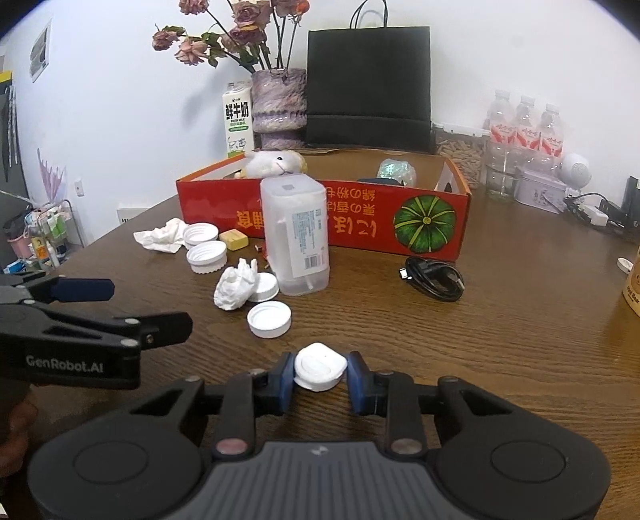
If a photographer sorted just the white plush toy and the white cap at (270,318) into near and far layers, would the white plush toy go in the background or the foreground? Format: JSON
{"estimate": "the background"}
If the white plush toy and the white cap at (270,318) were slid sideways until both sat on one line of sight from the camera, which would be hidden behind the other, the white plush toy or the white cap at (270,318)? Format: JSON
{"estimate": "the white plush toy"}
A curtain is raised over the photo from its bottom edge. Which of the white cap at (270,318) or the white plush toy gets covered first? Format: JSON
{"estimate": "the white cap"}
